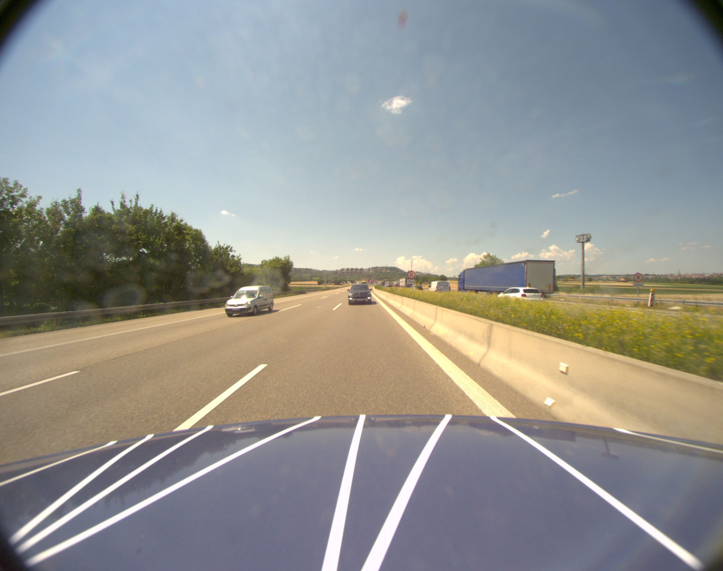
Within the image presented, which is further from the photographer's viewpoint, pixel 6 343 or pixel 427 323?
pixel 427 323

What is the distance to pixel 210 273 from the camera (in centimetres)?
2769

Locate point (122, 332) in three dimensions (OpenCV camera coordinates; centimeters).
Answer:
(-1018, 187, 1072)

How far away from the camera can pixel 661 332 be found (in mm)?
3523

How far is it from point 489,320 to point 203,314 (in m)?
17.9

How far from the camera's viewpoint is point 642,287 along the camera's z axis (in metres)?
20.9

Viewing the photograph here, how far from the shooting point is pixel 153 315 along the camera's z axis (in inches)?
653

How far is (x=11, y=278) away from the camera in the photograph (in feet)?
8.01

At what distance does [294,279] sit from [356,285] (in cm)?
4248

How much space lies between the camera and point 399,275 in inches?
874

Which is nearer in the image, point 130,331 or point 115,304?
point 130,331

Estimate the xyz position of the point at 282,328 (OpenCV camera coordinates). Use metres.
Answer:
(-3.29, 1.66, 10.43)

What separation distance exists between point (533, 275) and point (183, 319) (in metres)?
26.2

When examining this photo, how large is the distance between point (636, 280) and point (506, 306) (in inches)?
940

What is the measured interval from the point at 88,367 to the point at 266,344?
3.80 m

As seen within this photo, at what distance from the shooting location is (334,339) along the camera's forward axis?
806 centimetres

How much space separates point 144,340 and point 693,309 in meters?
30.8

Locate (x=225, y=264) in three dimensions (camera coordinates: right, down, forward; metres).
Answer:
(-17.65, -3.03, 32.54)

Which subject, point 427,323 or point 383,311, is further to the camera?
point 383,311

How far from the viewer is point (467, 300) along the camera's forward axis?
29.6 feet

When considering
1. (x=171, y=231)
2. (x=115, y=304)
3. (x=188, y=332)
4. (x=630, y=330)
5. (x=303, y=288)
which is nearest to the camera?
(x=630, y=330)

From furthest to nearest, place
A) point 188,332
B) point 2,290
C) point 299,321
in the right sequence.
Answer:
point 299,321, point 188,332, point 2,290

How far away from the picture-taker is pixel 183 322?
13279 mm
